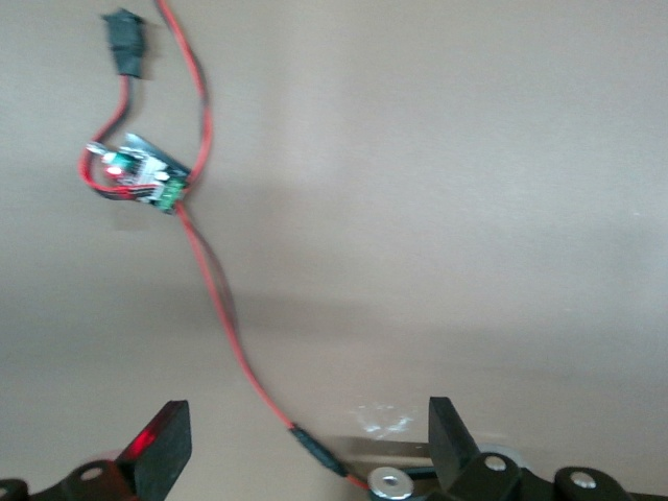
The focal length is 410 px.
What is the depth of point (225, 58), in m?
0.27
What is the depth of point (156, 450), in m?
0.12
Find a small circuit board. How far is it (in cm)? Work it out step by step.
Position in the image: (138, 164)
Endpoints: (126, 184), (152, 145)
Size in pixels = √((152 - 126)² + (184 - 145)²) = 47 px
True size ≈ 3.2 cm
Distance from the camera = focal length × true size / size in pixels = 410 × 3.2 / 47 = 27.9 cm
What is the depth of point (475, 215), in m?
0.29
